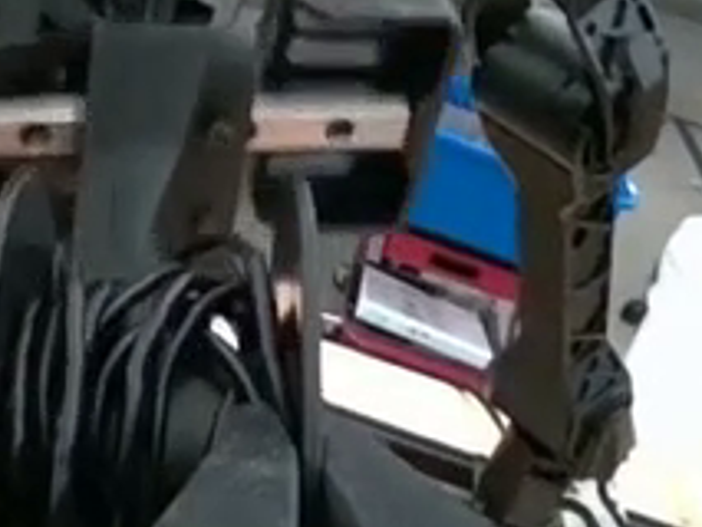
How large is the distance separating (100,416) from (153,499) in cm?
1.1

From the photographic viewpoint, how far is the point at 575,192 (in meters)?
0.54

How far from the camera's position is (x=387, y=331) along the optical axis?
7.472 feet

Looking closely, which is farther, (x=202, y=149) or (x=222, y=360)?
(x=202, y=149)

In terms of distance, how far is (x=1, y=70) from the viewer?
19.0 centimetres

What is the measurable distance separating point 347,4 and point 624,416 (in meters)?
0.57

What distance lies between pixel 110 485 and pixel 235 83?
3.64 inches

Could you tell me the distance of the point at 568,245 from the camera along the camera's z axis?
578mm

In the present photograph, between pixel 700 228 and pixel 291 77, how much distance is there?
1837 millimetres

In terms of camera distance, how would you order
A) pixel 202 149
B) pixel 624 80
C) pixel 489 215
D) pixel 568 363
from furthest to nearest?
pixel 489 215 > pixel 568 363 > pixel 624 80 > pixel 202 149

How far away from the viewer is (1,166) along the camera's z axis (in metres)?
0.20

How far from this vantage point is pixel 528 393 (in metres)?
0.69

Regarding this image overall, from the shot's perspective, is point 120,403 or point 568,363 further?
point 568,363

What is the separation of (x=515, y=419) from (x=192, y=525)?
0.66m

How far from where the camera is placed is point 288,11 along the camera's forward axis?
19.8 cm

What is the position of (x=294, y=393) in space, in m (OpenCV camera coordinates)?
(-0.006, 0.013, 0.106)

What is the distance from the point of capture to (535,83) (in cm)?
50.4

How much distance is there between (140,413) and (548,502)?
65.8 centimetres

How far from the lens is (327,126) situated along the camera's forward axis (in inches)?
8.56

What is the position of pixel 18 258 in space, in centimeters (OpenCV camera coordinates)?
(-3.7, -0.1, 11.5)

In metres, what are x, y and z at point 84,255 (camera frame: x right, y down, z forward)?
(-0.042, -0.001, 0.165)

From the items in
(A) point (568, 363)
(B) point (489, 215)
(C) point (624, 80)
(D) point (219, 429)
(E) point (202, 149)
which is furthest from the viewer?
(B) point (489, 215)

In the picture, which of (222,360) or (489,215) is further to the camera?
(489,215)
